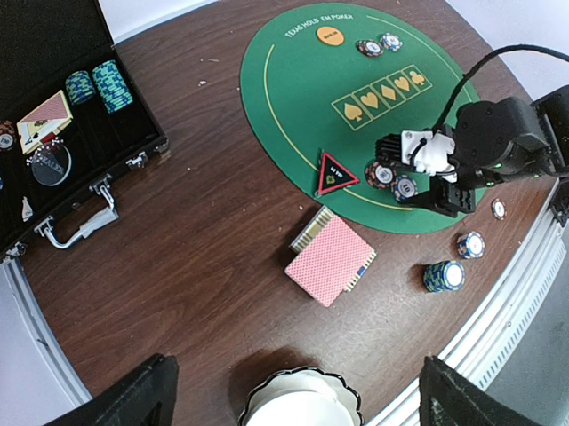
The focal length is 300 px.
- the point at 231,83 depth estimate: 40.5 cm
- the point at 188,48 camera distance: 40.8 cm
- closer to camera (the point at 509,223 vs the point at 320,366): the point at 320,366
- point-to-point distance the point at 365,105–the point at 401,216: 18.4 cm
